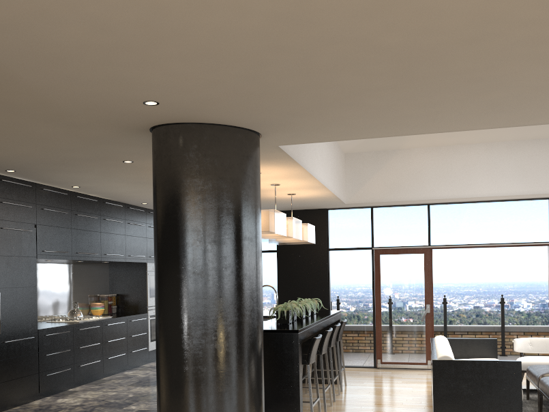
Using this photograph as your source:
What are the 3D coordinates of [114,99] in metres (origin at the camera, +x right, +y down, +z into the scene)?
(-1.01, -0.67, 3.87)

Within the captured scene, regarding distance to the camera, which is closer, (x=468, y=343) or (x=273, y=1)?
(x=273, y=1)

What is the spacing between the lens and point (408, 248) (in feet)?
33.0

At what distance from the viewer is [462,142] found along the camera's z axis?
373 inches

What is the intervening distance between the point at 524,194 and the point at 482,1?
720 centimetres

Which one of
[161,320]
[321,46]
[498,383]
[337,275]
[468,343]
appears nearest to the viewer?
[321,46]

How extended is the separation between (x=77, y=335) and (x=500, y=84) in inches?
231

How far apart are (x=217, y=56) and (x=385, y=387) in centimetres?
633

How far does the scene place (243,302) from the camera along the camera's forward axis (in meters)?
4.52

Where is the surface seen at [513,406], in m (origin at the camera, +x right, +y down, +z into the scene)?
(2.28, 1.90, 5.63)

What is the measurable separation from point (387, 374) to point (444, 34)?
289 inches

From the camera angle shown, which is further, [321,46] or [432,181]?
[432,181]

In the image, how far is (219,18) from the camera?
273cm

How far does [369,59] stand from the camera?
130 inches

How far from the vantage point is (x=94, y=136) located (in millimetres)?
4828

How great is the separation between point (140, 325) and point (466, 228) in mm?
5477

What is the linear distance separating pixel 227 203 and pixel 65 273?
492 centimetres

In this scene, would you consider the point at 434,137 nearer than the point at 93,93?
No

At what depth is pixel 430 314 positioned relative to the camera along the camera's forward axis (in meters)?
9.85

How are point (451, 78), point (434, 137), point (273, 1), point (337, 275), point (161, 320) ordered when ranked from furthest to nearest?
point (337, 275) → point (434, 137) → point (161, 320) → point (451, 78) → point (273, 1)

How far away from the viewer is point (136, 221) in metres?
9.32

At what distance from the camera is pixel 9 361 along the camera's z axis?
245 inches

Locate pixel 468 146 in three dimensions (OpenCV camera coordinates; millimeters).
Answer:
(2959, -885, 9494)
